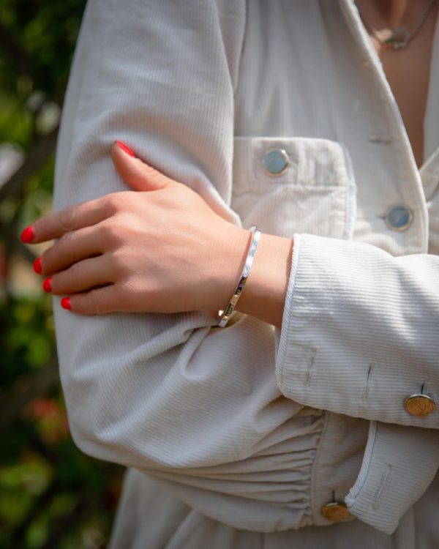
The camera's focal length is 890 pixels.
Measure the width of the chest pocket at (293, 187) from the image. A rough figure will do. -> roughly 3 in
What's the camera depth reading for the chest pocket at (293, 187)? A rough figure will do. -> The camera is 24 in from the chest pocket at (293, 187).
How big is the bangle bracelet at (241, 278) along its longest side? A rough figure will do. -> Looks like 3 in.
what is distance of the jacket cuff at (359, 331) to the camera
A rough figure will do. -> 22 in.
Give me the width of the jacket cuff at (359, 331), please. A rough figure will do. -> I'd estimate 5 in.
